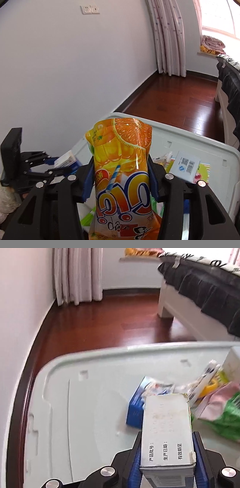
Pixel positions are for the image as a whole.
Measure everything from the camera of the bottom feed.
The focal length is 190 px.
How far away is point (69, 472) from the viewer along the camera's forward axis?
21.5 cm

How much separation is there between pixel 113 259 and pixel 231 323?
163.7 cm

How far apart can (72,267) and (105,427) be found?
5.847 ft

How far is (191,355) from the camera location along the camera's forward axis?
415 mm

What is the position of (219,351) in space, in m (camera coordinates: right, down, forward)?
(0.256, -0.051, 0.432)

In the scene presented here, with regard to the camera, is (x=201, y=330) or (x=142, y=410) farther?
(x=201, y=330)

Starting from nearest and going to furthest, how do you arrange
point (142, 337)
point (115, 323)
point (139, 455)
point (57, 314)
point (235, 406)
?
1. point (139, 455)
2. point (235, 406)
3. point (142, 337)
4. point (115, 323)
5. point (57, 314)

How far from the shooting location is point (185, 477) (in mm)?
82

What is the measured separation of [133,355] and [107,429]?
7.81 inches

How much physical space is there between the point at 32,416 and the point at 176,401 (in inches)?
10.51

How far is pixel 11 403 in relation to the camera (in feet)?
2.359

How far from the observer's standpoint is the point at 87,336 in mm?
1304

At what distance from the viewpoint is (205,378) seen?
279 mm

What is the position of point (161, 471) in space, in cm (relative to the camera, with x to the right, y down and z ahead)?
(1.8, 5.1, 8.0)

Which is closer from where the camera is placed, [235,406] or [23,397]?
[235,406]

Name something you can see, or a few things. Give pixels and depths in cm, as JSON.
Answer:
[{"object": "white lid-like table", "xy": [84, 409], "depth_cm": 30.3}, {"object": "blue carton", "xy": [138, 406], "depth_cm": 24.3}]

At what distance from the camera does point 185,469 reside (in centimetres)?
7.5

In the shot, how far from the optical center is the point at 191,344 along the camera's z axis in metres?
0.440
